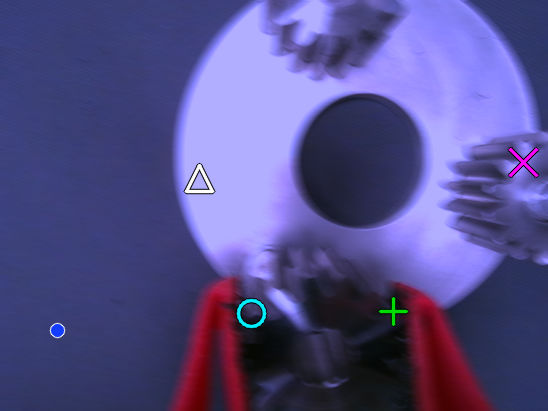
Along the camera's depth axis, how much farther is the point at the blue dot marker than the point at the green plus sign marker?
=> 6 cm
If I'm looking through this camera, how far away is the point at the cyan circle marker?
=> 8 cm
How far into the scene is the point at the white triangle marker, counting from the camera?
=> 13 cm
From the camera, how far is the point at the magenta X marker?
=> 11 cm
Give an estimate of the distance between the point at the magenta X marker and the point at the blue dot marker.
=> 19 cm
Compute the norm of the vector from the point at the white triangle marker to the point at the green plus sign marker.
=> 9 cm
